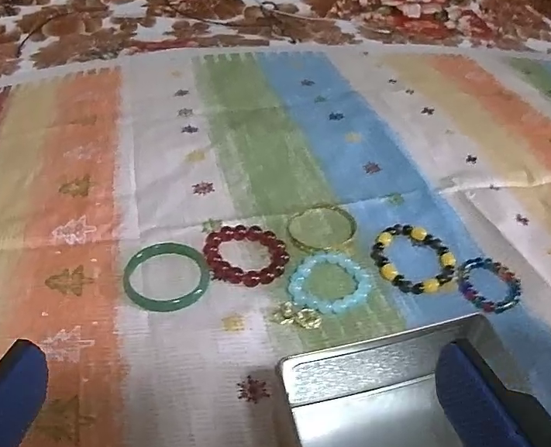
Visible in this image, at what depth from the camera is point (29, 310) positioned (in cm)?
35.0

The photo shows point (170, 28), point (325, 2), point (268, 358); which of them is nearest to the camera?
point (268, 358)

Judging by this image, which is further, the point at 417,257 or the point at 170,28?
the point at 170,28

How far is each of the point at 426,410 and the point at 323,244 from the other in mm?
185

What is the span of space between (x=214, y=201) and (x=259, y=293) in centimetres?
12.7

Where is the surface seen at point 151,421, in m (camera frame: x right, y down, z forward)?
(-0.080, 0.132, 0.288)

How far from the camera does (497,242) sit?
17.53 inches

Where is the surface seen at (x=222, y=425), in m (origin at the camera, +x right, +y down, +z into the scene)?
(-0.033, 0.134, 0.294)

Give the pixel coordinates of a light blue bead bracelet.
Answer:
(328,283)

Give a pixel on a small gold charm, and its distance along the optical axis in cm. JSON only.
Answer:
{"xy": [296, 316], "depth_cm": 37.5}

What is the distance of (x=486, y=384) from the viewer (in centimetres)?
9.1

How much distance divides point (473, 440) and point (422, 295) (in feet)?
1.05

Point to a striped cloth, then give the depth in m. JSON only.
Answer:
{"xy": [79, 322], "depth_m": 0.347}

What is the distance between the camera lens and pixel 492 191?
0.51 m

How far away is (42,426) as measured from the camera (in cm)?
26.9

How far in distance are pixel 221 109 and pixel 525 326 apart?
45.4 centimetres

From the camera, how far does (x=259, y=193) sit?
1.606ft

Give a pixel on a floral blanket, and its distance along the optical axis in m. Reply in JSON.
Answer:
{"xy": [311, 1], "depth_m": 0.984}

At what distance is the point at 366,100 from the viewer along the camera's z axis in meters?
0.66

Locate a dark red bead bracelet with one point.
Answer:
(246, 254)

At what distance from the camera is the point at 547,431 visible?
0.07m

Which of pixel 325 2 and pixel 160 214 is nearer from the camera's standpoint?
pixel 160 214

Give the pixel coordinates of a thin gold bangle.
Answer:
(321,229)
